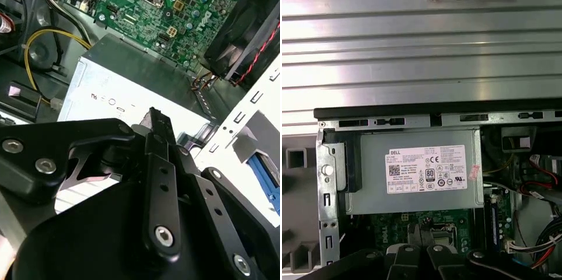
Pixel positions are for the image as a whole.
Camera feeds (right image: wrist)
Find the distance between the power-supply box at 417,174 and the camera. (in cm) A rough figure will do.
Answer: 22 centimetres.
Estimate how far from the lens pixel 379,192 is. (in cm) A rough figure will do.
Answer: 22 centimetres.
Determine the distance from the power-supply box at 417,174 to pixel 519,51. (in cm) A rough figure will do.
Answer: 31 centimetres.
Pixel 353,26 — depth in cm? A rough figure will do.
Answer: 38 centimetres.
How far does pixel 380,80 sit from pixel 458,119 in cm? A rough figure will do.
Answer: 21 centimetres.
